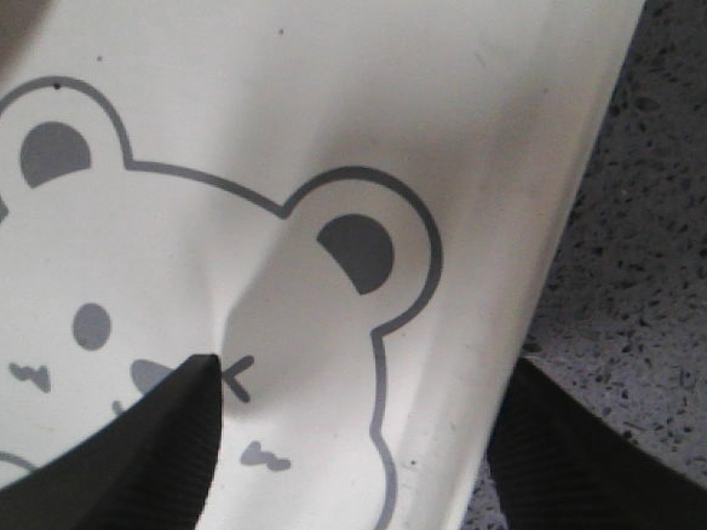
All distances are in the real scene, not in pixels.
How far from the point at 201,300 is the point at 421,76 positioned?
67 mm

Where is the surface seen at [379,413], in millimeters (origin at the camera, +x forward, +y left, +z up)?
(130, -6, -32)

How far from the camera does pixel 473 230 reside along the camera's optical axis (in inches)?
4.67

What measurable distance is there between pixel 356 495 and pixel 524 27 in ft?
0.34

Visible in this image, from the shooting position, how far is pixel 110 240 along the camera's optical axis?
136 mm

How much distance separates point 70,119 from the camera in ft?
0.43

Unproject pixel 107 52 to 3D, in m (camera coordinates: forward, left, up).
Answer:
(0.128, 0.052, 0.045)

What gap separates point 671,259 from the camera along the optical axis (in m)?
0.13

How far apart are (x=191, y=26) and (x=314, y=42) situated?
0.03 meters

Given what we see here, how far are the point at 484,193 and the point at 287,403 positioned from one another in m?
0.06

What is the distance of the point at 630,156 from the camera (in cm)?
13.0

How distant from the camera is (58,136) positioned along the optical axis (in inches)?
5.26

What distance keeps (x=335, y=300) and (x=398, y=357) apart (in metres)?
0.02

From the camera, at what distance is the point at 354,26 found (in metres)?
0.12

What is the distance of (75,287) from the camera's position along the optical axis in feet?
0.46

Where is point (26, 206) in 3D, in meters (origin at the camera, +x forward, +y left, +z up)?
(0.139, 0.075, 0.014)

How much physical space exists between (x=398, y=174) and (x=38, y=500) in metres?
0.08

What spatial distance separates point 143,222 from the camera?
133mm

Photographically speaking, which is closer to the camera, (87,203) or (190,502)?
(190,502)

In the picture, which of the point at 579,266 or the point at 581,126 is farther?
the point at 579,266
